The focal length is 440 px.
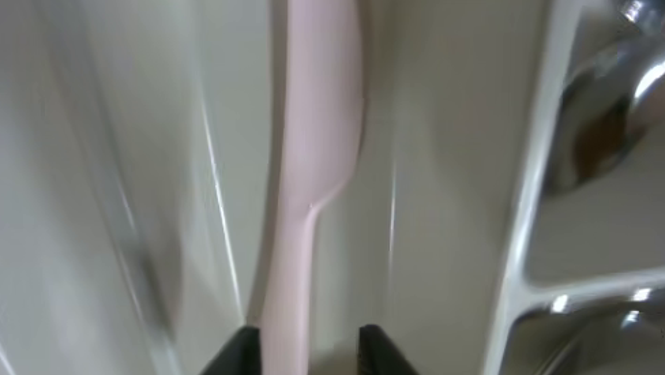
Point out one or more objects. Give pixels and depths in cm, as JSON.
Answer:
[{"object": "pink utensil handle", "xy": [319, 108], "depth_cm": 12.5}]

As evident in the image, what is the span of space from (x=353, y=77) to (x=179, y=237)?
72 millimetres

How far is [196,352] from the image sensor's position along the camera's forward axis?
0.158 metres

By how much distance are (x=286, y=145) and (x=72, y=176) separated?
6.1 centimetres

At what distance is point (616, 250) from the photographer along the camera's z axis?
0.403 feet

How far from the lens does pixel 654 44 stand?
13.3cm

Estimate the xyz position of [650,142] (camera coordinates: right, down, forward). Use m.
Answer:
(0.104, -0.015, 0.149)

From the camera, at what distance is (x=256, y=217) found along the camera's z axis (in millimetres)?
139

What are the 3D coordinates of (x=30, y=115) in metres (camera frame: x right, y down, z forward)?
(-0.079, -0.019, 0.112)

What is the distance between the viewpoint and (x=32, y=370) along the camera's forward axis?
0.149 m

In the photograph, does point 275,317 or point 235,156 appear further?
point 275,317

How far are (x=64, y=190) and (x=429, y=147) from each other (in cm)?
10.4

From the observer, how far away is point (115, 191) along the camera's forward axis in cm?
12.5

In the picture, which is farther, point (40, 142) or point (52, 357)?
point (52, 357)

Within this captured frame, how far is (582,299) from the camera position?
0.183 metres

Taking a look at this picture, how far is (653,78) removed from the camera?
13.5 cm

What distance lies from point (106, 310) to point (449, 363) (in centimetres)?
11.2
